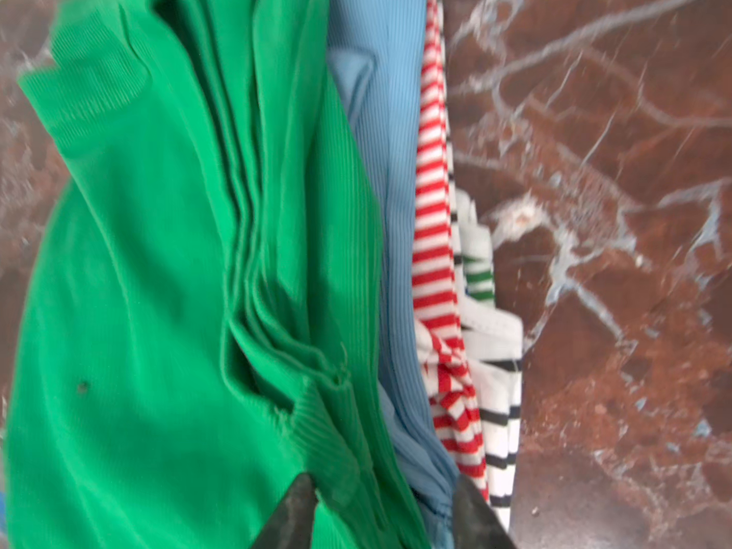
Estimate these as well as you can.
Give me the depth of the blue garment at pixel 387,191. (Unit: mm) A rough figure will do.
=> 151 millimeters
In this image, which is closer: the spot at pixel 627,381 or the spot at pixel 37,11?
=> The spot at pixel 627,381
Distance of the spot at pixel 162,318 from the lens in mm? A rough figure will do.
=> 151 millimeters
Range to the spot at pixel 640,300 in mm? A rough figure will do.
=> 154 millimeters
From where this photo was taken, how far away is the spot at pixel 223,122 in mm? A rough figure will do.
=> 148 millimeters
What's the spatial distance between the spot at pixel 162,318 and the blue garment at pixel 387,191 in mm? A rough figure will do.
=> 107 millimeters
depth from camera for the spot at pixel 611,221
(Unit: mm) A rough figure will do.
=> 162 millimeters
